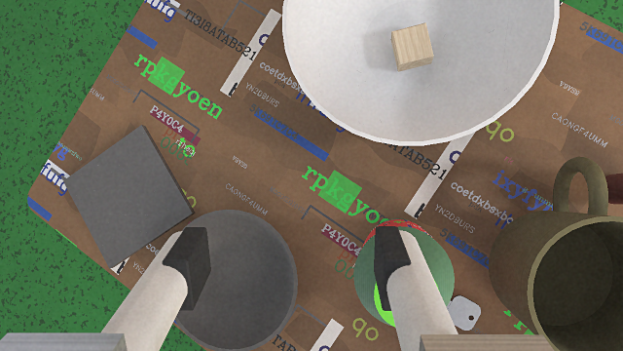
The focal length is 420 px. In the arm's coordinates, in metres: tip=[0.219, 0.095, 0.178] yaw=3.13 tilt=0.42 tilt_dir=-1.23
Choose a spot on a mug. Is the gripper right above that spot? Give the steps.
Mug: pixel (568, 269)
Going straight down, the gripper lands at: (351, 216)
Gap right in the picture: about 0.163 m
Gap up in the picture: about -0.040 m
Picture right, in the arm's axes = (cos(yaw), sin(yaw)) = (cos(3.13), sin(3.13)) = (-1.000, 0.012)
Picture up, in the arm's axes = (-sin(yaw), cos(yaw)) = (-0.012, -1.000)
Move = gap right * picture right + gap up * picture up = 0.163 * (-1.000, 0.012) + (-0.040) * (-0.012, -1.000) = (-0.163, 0.042) m
Goal = tip + move = (0.219, 0.095) + (-0.163, 0.042) = (0.056, 0.137) m
Distance to move = sqrt((-0.163)^2 + 0.042^2) = 0.168 m
Lined up (within 0.02 m)? 0.168 >= 0.02, so no
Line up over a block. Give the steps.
Block: pixel (412, 47)
Going straight down, the gripper lands at: (351, 216)
Gap right in the picture: about 0.051 m
Gap up in the picture: about 0.132 m
Picture right, in the arm's axes = (cos(yaw), sin(yaw)) = (cos(3.13), sin(3.13)) = (-1.000, 0.012)
Picture up, in the arm's axes = (-sin(yaw), cos(yaw)) = (-0.012, -1.000)
Move = gap right * picture right + gap up * picture up = 0.051 * (-1.000, 0.012) + 0.132 * (-0.012, -1.000) = (-0.053, -0.131) m
Goal = tip + move = (0.219, 0.095) + (-0.053, -0.131) = (0.166, -0.036) m
Distance to move = sqrt((-0.053)^2 + (-0.131)^2) = 0.141 m
Lined up to begin with (within 0.02 m)? 0.141 >= 0.02, so no
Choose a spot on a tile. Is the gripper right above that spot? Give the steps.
Tile: pixel (128, 196)
Going straight down, the gripper lands at: (351, 216)
Gap right in the picture: about -0.203 m
Gap up in the picture: about 0.019 m
Picture right, in the arm's axes = (cos(yaw), sin(yaw)) = (cos(3.13), sin(3.13)) = (-1.000, 0.012)
Picture up, in the arm's axes = (-sin(yaw), cos(yaw)) = (-0.012, -1.000)
Move = gap right * picture right + gap up * picture up = -0.203 * (-1.000, 0.012) + 0.019 * (-0.012, -1.000) = (0.203, -0.021) m
Goal = tip + move = (0.219, 0.095) + (0.203, -0.021) = (0.422, 0.074) m
Distance to move = sqrt(0.203^2 + (-0.021)^2) = 0.204 m
Lined up (within 0.02 m)? 0.204 >= 0.02, so no
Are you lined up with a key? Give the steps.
Key: pixel (462, 312)
Going straight down, the gripper lands at: (351, 216)
Gap right in the picture: about 0.087 m
Gap up in the picture: about -0.075 m
Picture right, in the arm's axes = (cos(yaw), sin(yaw)) = (cos(3.13), sin(3.13)) = (-1.000, 0.012)
Picture up, in the arm's axes = (-sin(yaw), cos(yaw)) = (-0.012, -1.000)
Move = gap right * picture right + gap up * picture up = 0.087 * (-1.000, 0.012) + (-0.075) * (-0.012, -1.000) = (-0.086, 0.076) m
Goal = tip + move = (0.219, 0.095) + (-0.086, 0.076) = (0.133, 0.171) m
Distance to move = sqrt((-0.086)^2 + 0.076^2) = 0.115 m
Lined up (within 0.02 m)? 0.115 >= 0.02, so no
